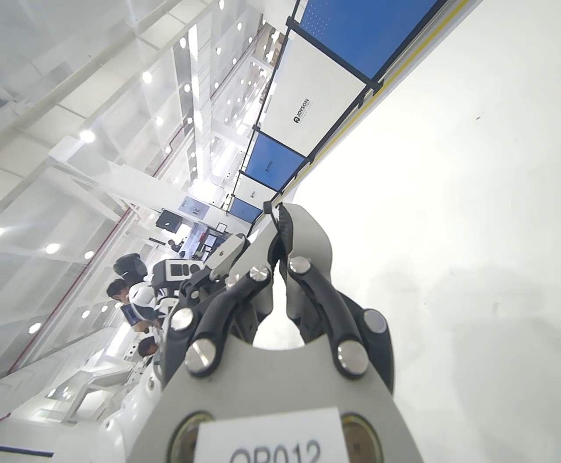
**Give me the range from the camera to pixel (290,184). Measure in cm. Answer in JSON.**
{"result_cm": 397.0}

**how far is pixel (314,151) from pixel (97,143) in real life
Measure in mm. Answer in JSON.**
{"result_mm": 5597}

